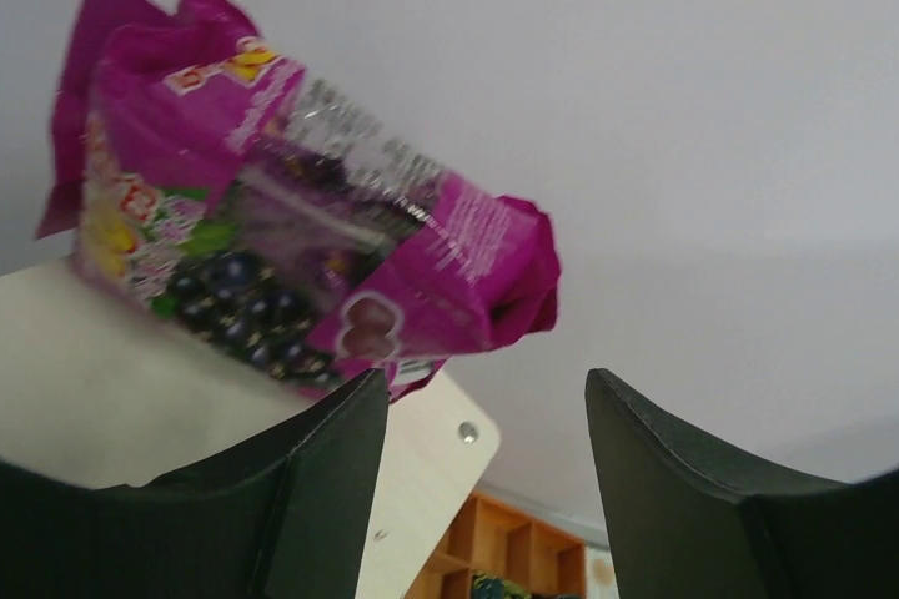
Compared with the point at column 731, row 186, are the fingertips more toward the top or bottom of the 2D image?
The fingertips are closer to the bottom edge than the point at column 731, row 186.

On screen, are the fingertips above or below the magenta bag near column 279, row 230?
In the picture, the fingertips are below the magenta bag near column 279, row 230.

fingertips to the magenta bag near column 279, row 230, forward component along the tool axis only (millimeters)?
Still 42 mm.

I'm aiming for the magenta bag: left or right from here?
Easy: left.

